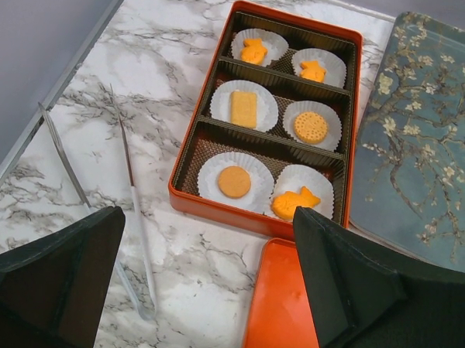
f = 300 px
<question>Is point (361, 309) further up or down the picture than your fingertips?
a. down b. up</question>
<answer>a.</answer>
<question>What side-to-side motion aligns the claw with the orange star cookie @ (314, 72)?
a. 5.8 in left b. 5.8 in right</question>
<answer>b.</answer>
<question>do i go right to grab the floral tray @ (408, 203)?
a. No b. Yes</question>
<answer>b.</answer>
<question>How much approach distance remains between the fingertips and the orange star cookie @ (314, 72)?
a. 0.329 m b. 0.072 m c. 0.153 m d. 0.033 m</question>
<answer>a.</answer>
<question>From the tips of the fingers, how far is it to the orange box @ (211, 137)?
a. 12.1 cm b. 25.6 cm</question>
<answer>b.</answer>
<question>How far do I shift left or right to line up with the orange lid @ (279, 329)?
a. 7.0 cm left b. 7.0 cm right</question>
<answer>b.</answer>
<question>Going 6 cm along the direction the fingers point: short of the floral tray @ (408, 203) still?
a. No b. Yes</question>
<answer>b.</answer>
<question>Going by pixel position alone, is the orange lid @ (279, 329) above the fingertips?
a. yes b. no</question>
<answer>b.</answer>
